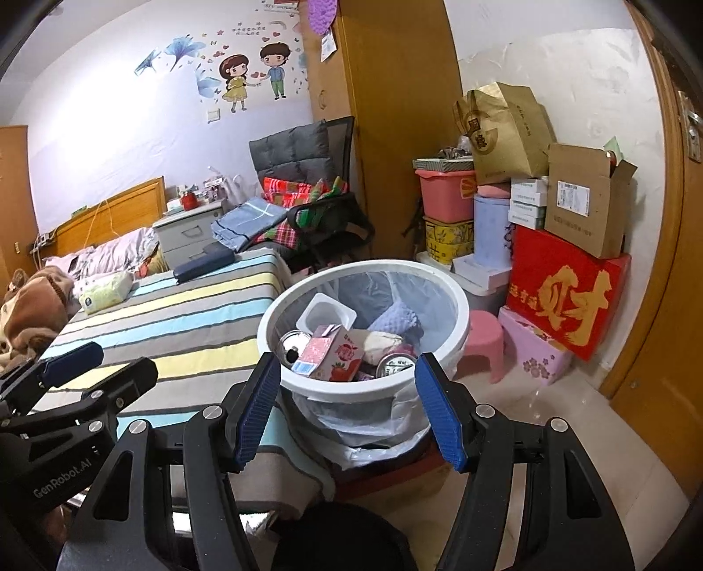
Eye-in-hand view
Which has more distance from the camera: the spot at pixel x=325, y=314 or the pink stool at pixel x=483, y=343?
The pink stool.

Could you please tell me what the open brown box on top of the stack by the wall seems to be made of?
It seems to be made of cardboard.

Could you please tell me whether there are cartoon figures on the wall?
Yes, there are.

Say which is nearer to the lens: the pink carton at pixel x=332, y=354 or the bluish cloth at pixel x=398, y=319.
The pink carton.

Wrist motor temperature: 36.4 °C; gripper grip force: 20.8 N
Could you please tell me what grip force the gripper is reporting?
The gripper is reporting a grip force of 20.8 N.

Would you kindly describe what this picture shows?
A gripper with blue-padded fingers is held in front of a white-rimmed bin of discarded items, in a bedroom with a striped bed, a chair and a stack of boxes and bags by the wall.

